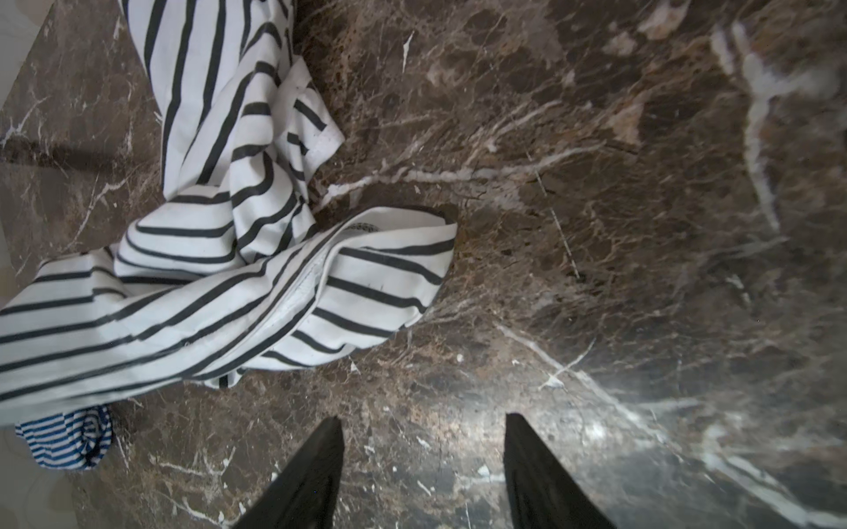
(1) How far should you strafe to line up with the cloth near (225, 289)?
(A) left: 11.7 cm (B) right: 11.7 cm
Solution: (A) left: 11.7 cm
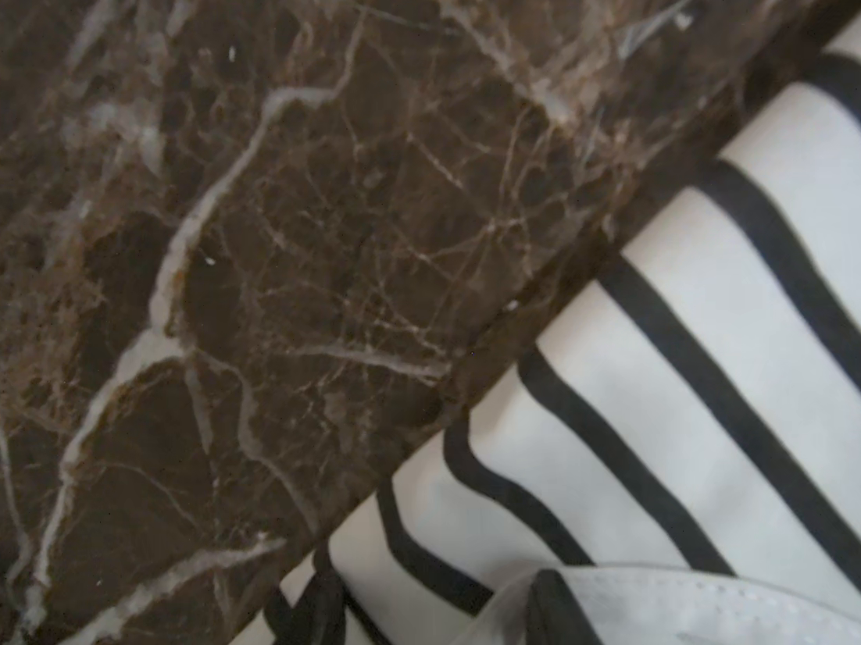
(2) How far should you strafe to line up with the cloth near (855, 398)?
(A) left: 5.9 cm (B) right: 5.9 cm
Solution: (B) right: 5.9 cm
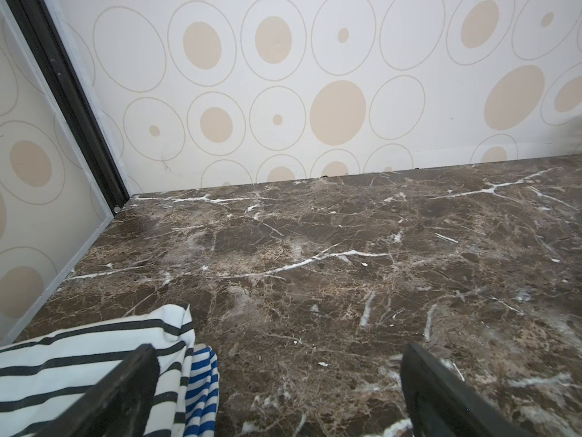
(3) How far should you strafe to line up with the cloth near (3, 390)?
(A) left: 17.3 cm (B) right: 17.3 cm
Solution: (A) left: 17.3 cm
